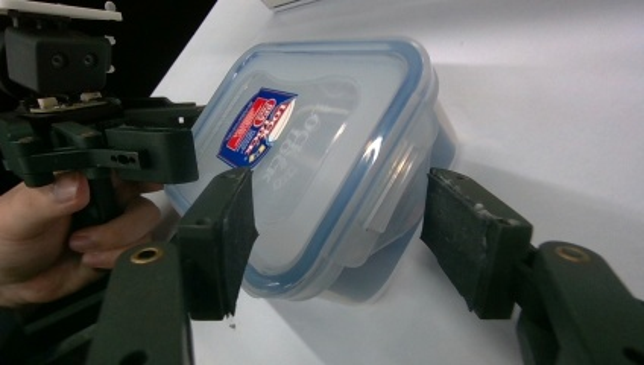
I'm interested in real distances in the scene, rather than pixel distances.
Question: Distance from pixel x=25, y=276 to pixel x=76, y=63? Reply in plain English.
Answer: That's roughly 127 mm.

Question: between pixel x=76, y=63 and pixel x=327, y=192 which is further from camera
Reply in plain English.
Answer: Pixel x=76, y=63, it's more distant.

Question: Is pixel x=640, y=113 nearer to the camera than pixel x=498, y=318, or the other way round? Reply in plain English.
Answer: Pixel x=498, y=318 is closest.

